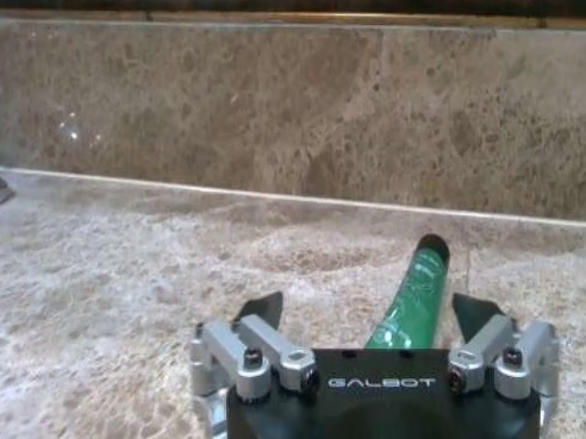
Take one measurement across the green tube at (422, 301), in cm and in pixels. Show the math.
True size ≈ 2.6 cm
Edges: (398, 289), (440, 311)
Size in the image = √((440 - 398)² + (311 - 289)²) = 47 px
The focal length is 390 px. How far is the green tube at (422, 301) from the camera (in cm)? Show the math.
Depth = focal length × true size / size in the image = 390 × 2.6 / 47 = 21.6 cm
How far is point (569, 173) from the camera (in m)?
0.329
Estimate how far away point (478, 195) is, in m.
0.347
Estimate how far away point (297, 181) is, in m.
0.374
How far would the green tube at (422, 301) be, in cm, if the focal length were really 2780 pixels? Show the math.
Depth = focal length × true size / size in the image = 2780 × 2.6 / 47 = 153.8 cm
